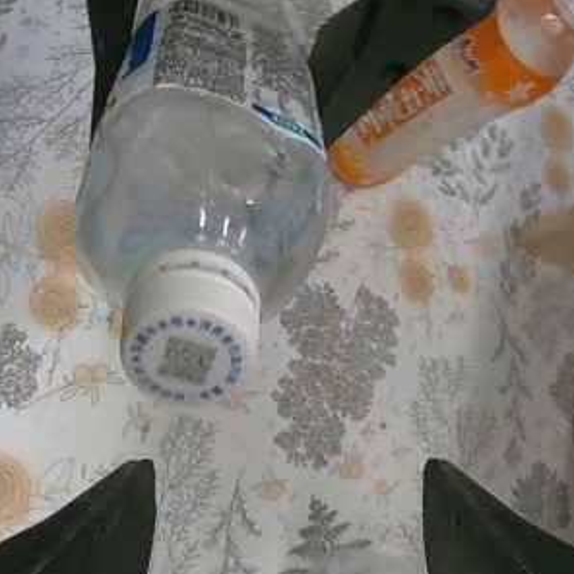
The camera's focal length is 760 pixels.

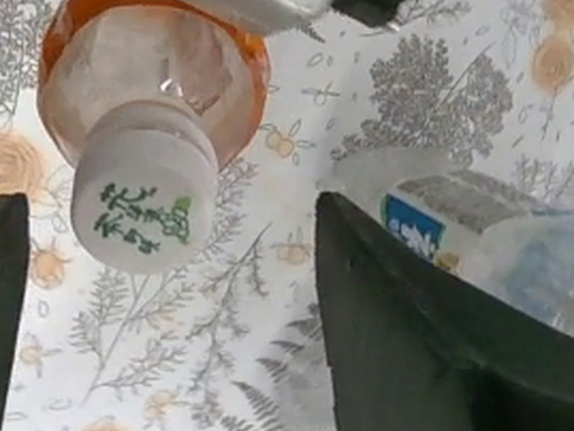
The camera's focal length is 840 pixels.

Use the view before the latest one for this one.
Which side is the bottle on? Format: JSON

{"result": "right"}

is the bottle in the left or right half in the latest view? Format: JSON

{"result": "left"}

